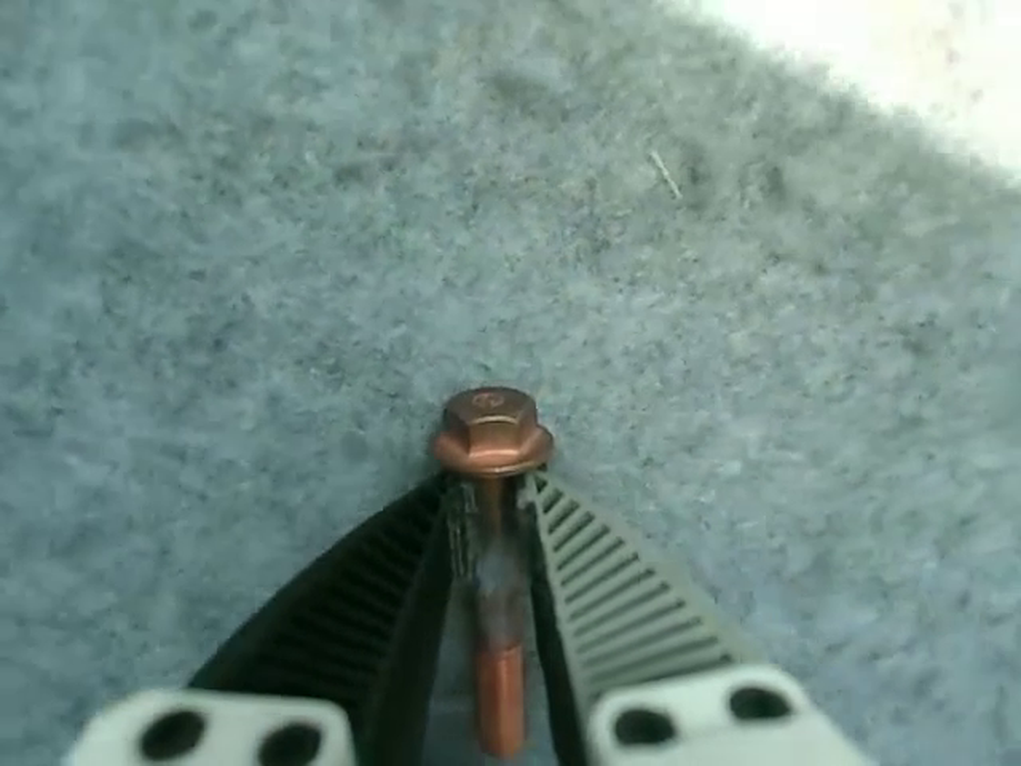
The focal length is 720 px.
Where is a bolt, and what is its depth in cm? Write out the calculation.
Position in the image: (492, 433)
Edges: (436, 432), (549, 432)
Span in the image = 549 - 436 = 113 px
True span ~ 1.8 cm
Depth = focal length * true span / span in the image = 720 * 1.8 / 113 = 11.5 cm
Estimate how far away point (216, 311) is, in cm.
11.0
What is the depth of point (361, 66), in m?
0.101
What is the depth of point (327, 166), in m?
0.105
